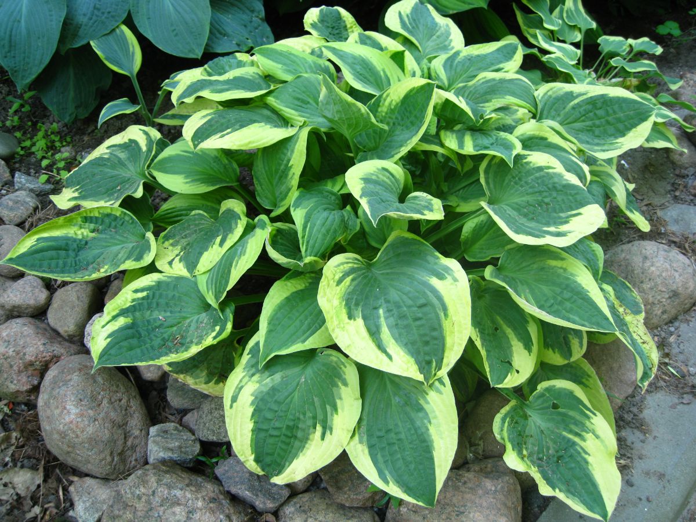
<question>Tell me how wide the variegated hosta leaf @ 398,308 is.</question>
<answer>17.6 centimetres</answer>
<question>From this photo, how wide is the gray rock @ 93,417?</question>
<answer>14.4 centimetres</answer>
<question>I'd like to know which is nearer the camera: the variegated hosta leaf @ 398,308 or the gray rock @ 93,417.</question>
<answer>the variegated hosta leaf</answer>
